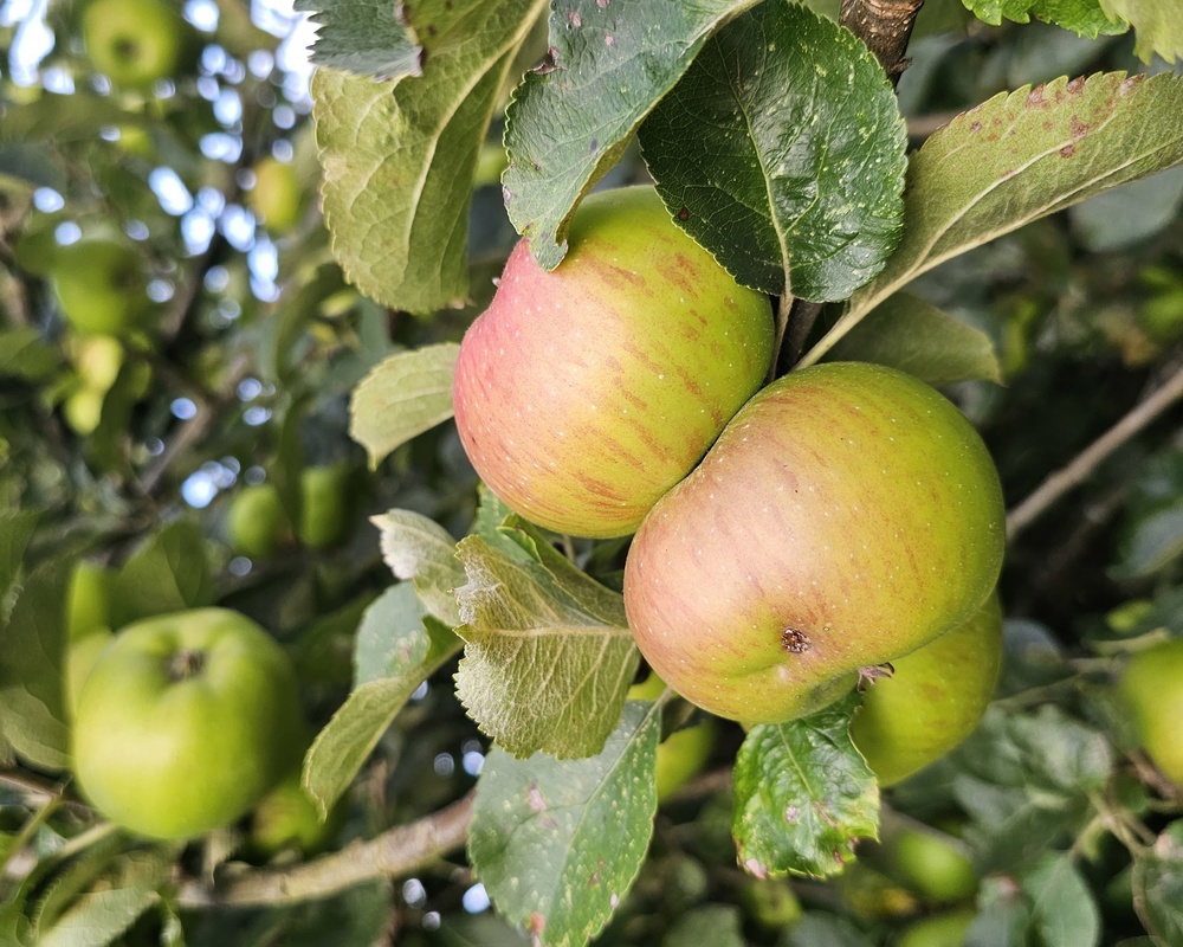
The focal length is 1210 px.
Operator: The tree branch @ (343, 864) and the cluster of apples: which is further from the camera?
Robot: The tree branch
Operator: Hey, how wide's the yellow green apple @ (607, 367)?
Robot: 2.6 in
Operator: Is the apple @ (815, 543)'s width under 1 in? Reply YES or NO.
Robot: NO
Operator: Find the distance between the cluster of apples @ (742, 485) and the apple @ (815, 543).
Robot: 0.7 in
